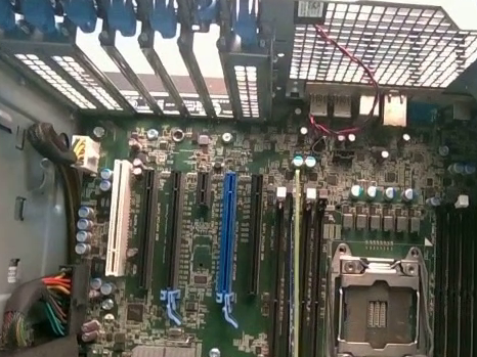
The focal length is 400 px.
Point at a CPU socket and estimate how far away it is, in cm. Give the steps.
Pixel: (378, 323)
Edge pixels: (328, 312), (427, 313)
Span in pixels = sqrt((427 - 328)^2 + (313 - 312)^2) = 99 px
True span: about 7.6 cm
Distance = focal length * true span / span in pixels = 400 * 7.6 / 99 = 30.7 cm
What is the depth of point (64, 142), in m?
0.302
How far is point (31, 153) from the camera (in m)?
0.258
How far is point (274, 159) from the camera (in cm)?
31.6
